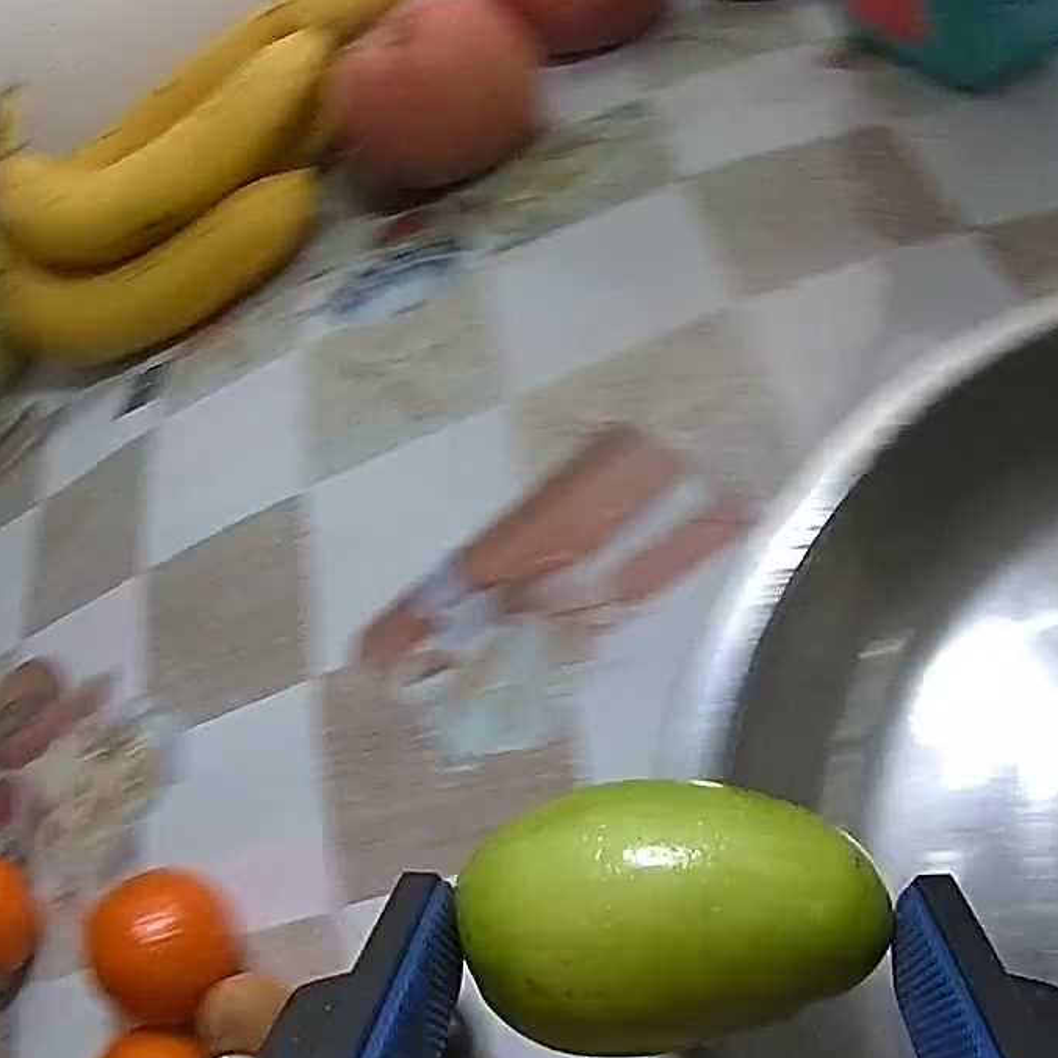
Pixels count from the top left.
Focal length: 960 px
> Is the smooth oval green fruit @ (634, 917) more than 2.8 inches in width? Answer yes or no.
no
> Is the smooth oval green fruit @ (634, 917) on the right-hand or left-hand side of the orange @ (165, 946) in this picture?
right
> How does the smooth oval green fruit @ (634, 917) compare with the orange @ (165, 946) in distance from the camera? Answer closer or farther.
closer
